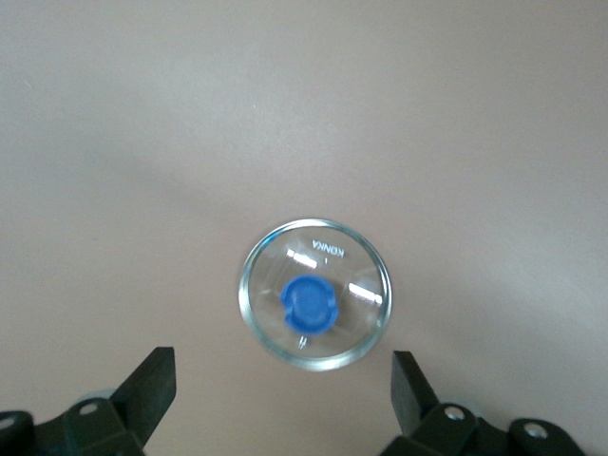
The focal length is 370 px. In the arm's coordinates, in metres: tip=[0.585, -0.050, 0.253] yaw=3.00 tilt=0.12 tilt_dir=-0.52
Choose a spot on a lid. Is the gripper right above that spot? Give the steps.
Lid: pixel (315, 289)
Where the gripper would land: (321, 284)
Error right in the picture ≈ -0.005 m
Error up in the picture ≈ -0.005 m
Picture right, in the arm's axes = (cos(yaw), sin(yaw)) = (cos(3.00), sin(3.00)) = (-0.990, 0.141)
Picture up, in the arm's axes = (-sin(yaw), cos(yaw)) = (-0.141, -0.990)
Move = error right × picture right + error up × picture up = -0.005 × (-0.990, 0.141) + (-0.005) × (-0.141, -0.990) = (0.006, 0.004) m
Goal = tip + move = (0.585, -0.050) + (0.006, 0.004) = (0.591, -0.046) m
Distance to move = √(0.006² + 0.004²) = 0.007 m
Lined up (within 0.02 m)? 0.007 < 0.02, so yes
